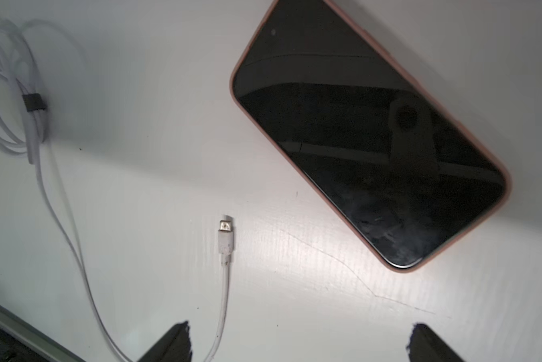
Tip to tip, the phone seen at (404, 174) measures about 0.151 meters.
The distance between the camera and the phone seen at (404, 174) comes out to 0.141 meters.
